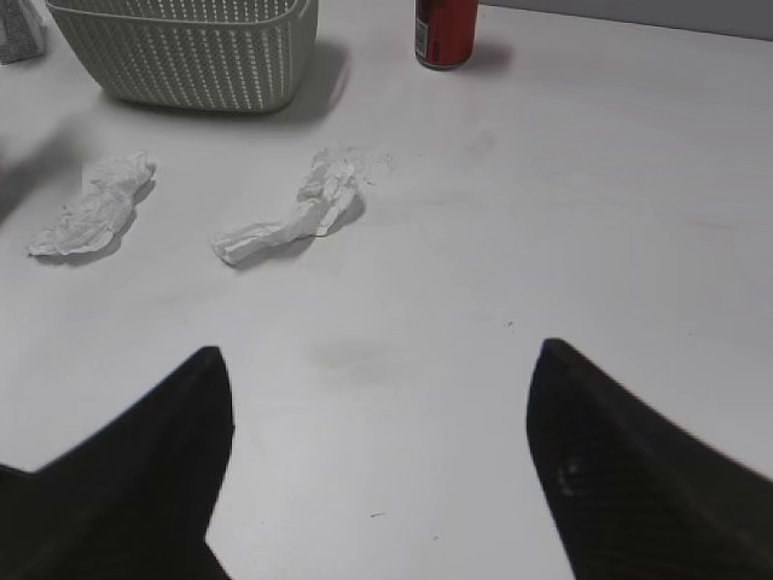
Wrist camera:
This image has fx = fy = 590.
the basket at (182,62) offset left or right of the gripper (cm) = left by 15
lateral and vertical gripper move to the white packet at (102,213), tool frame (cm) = left by 19 and down by 7
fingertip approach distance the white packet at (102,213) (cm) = 30
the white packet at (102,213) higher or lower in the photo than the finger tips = higher
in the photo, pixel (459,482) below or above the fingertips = below
